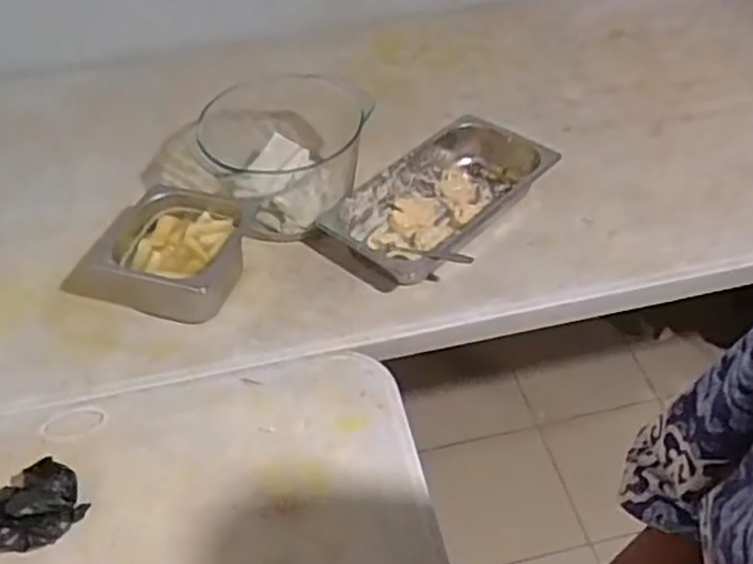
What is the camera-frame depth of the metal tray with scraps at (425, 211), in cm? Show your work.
Opposite edges: (363, 259), (533, 140)
Physical size across the line of sight ~ 29.2 cm
Size in pixels = sqrt((533 - 363)**2 + (259 - 140)**2) = 208 px
Focal length ~ 730 px
Distance from the camera = focal length * physical size / size in pixels = 730 * 29.2 / 208 = 102.5 cm
